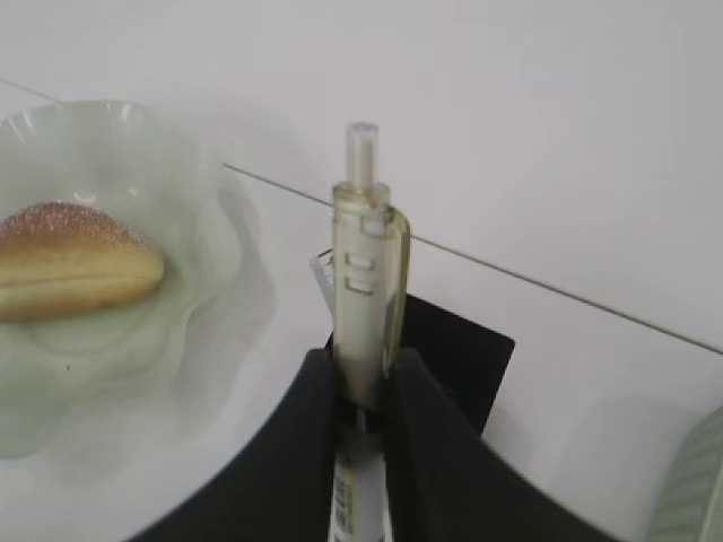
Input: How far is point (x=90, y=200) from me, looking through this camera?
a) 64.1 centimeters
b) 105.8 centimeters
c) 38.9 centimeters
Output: c
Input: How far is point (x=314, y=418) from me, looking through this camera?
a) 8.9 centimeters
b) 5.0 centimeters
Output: a
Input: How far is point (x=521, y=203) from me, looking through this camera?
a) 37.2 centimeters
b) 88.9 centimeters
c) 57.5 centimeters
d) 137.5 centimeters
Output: a
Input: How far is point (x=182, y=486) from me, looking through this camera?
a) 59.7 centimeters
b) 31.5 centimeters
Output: b
